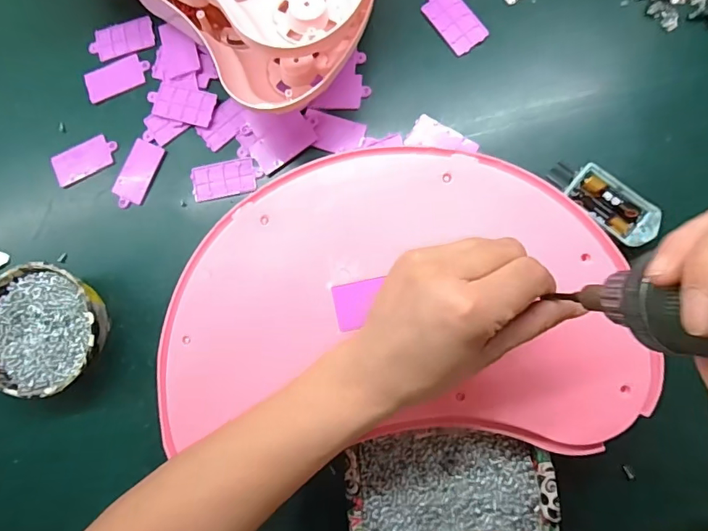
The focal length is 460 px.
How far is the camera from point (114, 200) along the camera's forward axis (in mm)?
445

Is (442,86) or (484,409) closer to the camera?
(484,409)

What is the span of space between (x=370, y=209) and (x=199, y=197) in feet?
0.605

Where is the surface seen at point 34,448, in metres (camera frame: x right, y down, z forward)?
(-0.308, 0.176, 0.426)

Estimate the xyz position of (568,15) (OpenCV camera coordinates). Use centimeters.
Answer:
(19.3, -22.7, 43.7)

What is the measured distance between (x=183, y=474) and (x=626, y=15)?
513 mm

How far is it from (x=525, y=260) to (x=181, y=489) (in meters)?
0.230

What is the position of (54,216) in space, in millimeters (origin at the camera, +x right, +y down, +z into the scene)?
(-306, -50, 453)

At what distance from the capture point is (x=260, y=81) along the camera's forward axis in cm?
39.5

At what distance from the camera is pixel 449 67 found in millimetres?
435

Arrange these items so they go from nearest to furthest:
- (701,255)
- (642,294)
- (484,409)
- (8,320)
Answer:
(701,255), (642,294), (484,409), (8,320)

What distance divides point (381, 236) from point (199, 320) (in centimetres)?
15.3

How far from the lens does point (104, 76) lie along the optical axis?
1.477ft

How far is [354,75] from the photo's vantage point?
1.434 ft

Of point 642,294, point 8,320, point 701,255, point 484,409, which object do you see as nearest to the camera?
point 701,255

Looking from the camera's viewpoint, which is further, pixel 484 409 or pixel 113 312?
pixel 113 312

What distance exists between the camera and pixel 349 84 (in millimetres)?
436

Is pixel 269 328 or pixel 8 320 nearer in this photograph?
pixel 269 328

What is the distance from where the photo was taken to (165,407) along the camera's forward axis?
0.348m

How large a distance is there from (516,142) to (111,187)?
1.264ft

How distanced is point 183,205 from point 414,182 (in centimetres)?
22.6

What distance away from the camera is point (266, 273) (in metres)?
0.351

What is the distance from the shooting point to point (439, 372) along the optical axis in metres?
0.250
